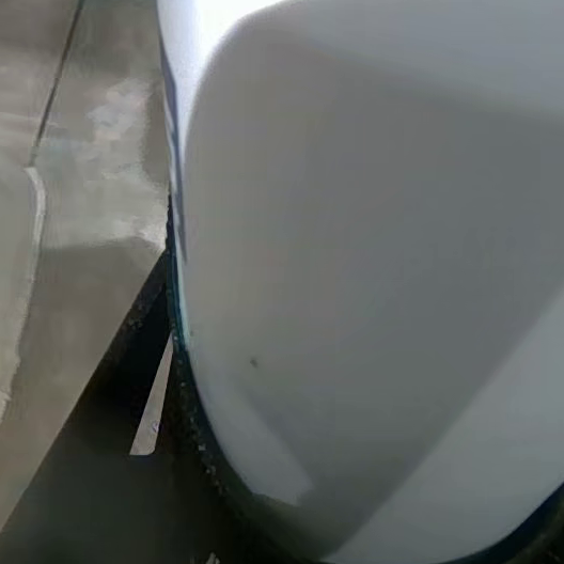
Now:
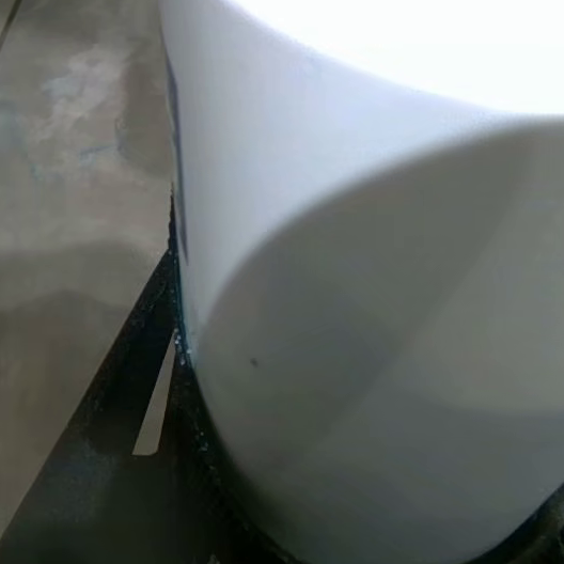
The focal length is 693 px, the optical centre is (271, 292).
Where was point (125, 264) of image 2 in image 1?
[142, 256]
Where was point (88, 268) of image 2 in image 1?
[120, 258]
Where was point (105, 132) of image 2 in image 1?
[132, 152]
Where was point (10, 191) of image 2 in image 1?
[67, 201]
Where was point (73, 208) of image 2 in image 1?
[110, 213]
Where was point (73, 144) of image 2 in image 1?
[109, 162]
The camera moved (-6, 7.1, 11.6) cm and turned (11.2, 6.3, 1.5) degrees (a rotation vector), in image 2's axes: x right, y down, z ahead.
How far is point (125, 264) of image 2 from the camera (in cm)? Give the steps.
Same point in image 1: (142, 256)
Lens distortion: small
With the camera's turn undone = (142, 256) rotated by (-11.2, -6.3, -1.5) degrees = (60, 398)
Shift in y = 398 - 264 = 134 px
Pixels from centre = 398 - 292 = 106 px
Depth = (focal length * move down - pixels from centre * move ahead) / shift = (693 * 7.1 - 106 * 11.6) / 134 = (4920.3 - 1229.6) / 134 = 3690.7 / 134 = 27.5 cm
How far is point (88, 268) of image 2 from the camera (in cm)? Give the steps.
Same point in image 1: (120, 258)
Lens distortion: small
With the camera's turn undone = (120, 258) rotated by (-11.2, -6.3, -1.5) degrees = (37, 401)
Shift in y = 401 - 268 = 133 px
Pixels from centre = 401 - 292 = 109 px
Depth = (focal length * move down - pixels from centre * move ahead) / shift = (693 * 7.1 - 109 * 11.6) / 133 = (4920.3 - 1264.4) / 133 = 3655.9 / 133 = 27.5 cm
